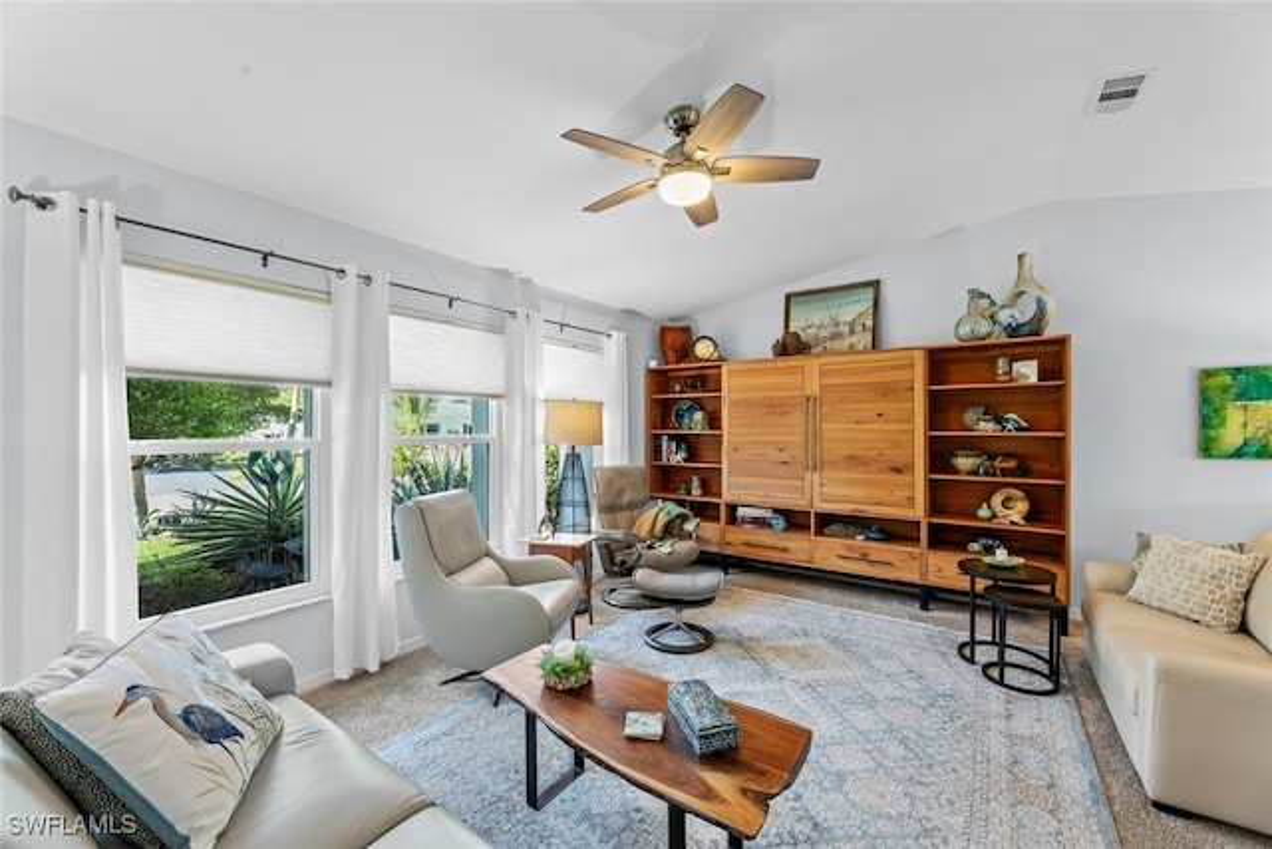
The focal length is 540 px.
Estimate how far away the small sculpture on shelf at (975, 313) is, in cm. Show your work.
Edges: (974, 287), (974, 341)
Physical size: about 36.8 cm
Size in the image = 341 - 287 = 54 px
Distance = focal length * physical size / size in the image = 540 * 36.8 / 54 = 368.0 cm
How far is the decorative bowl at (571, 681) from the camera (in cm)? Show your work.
Edges: (543, 682), (592, 676)
Physical size: about 16.6 cm
Size in the image = sqrt((592 - 543)^2 + (682 - 676)^2) = 49 px
Distance = focal length * physical size / size in the image = 540 * 16.6 / 49 = 182.9 cm
